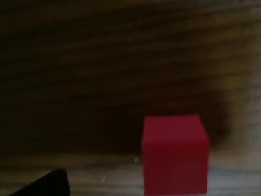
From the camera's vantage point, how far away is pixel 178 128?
102 mm

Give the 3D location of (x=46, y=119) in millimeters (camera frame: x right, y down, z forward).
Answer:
(-39, 10, 123)

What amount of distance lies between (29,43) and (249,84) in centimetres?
10.1

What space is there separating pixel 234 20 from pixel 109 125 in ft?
0.247

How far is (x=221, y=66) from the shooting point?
0.352 ft

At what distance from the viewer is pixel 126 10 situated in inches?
4.14

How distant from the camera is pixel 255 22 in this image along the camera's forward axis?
0.333 ft

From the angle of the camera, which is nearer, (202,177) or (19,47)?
(202,177)

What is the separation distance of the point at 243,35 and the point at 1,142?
124 millimetres

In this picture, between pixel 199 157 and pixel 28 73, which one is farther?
pixel 28 73

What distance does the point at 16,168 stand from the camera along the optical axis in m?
0.132

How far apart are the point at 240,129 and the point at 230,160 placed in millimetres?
18

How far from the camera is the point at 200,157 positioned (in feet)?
0.298

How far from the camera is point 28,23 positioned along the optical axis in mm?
111

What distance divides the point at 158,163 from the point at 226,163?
5.0 cm

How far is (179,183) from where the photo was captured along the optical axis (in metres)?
0.094

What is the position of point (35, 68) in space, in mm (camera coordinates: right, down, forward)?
(-41, -13, 116)

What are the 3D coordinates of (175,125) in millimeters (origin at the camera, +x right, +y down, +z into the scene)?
(20, 12, 105)

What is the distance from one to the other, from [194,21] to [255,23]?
28 millimetres

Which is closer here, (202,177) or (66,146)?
(202,177)

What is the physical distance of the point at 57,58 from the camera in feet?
0.374
